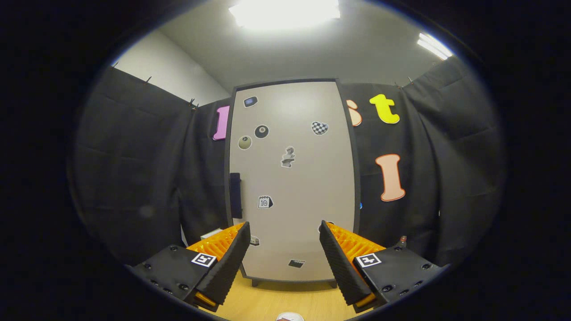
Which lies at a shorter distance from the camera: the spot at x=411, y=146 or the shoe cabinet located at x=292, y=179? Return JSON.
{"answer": "shoe cabinet located at x=292, y=179"}
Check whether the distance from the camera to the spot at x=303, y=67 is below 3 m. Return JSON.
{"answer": true}
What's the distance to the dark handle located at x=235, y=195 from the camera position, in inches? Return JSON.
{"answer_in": 14.2}
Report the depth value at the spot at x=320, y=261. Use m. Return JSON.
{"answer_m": 0.339}
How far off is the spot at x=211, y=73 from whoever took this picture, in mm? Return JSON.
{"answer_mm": 1843}
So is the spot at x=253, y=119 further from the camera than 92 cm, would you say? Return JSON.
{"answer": false}
